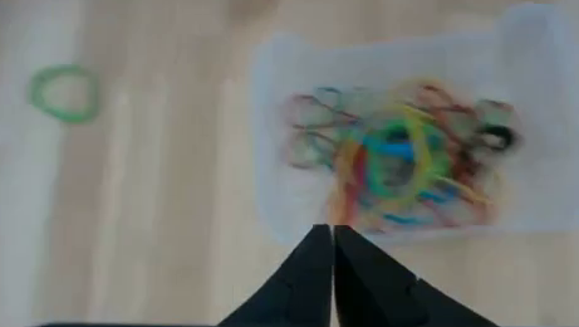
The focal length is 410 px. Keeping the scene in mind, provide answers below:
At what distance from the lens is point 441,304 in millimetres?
64

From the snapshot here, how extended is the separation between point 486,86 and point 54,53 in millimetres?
383

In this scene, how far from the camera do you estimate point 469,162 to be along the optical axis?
0.295 m

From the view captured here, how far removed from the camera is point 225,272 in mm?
302

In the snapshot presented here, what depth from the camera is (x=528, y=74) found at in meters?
0.317

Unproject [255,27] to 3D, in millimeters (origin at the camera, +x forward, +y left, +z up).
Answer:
(364, 30, 121)

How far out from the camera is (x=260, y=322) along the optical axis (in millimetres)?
60

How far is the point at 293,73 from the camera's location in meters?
0.345

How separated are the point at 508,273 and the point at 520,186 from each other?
64mm

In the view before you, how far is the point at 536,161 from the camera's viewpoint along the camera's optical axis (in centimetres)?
29.6

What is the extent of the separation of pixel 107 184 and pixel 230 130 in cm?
11.1

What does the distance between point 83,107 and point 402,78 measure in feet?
0.906

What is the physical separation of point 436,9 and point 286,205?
209 mm

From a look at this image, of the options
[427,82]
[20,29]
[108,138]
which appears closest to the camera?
[427,82]

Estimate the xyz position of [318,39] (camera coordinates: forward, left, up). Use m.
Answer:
(0.352, -0.025, 0.106)

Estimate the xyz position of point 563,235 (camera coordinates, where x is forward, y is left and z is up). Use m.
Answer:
(0.279, -0.192, -0.051)

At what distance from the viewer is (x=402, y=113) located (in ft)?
1.019

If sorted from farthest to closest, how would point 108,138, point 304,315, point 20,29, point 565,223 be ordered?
1. point 20,29
2. point 108,138
3. point 565,223
4. point 304,315

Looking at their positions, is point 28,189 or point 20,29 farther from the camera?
point 20,29

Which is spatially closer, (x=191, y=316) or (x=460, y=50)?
(x=191, y=316)

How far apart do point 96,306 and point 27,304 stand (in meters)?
0.058

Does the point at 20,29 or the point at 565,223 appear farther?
the point at 20,29

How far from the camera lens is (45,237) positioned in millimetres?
329
